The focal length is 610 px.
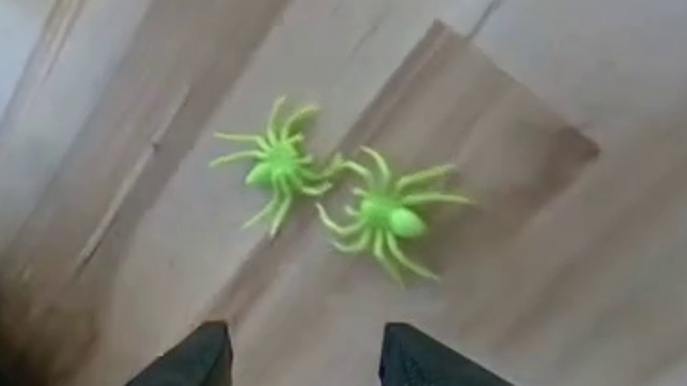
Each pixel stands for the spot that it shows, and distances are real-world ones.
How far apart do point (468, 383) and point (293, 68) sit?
9.4 centimetres

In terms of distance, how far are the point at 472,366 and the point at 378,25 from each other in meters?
0.084

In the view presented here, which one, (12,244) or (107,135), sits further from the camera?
(12,244)

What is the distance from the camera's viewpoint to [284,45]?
15.2cm

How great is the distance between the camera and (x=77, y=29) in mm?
178

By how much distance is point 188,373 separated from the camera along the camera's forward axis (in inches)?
3.04

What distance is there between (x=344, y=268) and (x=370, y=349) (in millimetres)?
21

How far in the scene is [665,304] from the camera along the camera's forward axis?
124mm

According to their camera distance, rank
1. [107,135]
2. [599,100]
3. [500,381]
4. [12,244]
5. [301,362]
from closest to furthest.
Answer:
[500,381]
[599,100]
[301,362]
[107,135]
[12,244]

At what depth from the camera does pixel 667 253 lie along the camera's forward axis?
0.407 ft

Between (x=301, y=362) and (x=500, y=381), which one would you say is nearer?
(x=500, y=381)

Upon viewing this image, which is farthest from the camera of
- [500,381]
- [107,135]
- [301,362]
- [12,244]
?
[12,244]

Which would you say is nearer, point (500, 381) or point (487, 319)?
point (500, 381)

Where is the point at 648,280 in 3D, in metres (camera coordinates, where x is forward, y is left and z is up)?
(0.125, -0.058, -0.017)

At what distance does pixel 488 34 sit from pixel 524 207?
0.037 metres

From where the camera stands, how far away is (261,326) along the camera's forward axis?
15.9cm

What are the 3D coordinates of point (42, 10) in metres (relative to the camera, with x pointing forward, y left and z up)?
(0.183, 0.094, 0.057)

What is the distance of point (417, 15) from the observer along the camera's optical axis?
14.0 centimetres

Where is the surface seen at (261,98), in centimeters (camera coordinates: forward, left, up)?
(15.5, 2.1, 2.4)

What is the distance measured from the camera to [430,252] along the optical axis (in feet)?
0.463

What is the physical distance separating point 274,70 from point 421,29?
3.7cm

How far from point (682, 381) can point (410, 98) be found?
0.258 feet

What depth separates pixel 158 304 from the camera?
173 millimetres
